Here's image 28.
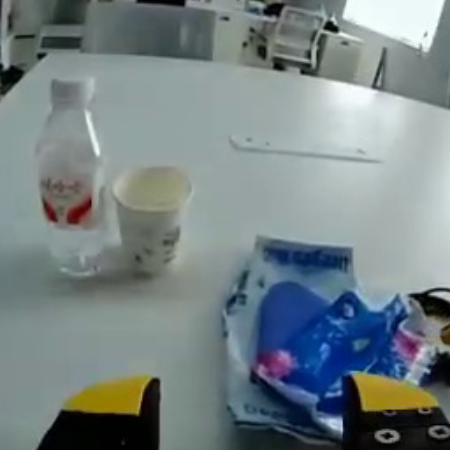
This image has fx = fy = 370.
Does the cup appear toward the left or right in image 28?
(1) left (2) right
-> (1)
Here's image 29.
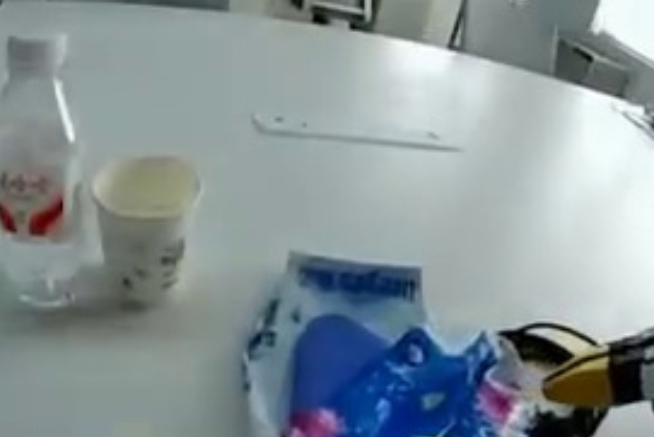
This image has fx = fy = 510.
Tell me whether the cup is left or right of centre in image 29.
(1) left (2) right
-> (1)
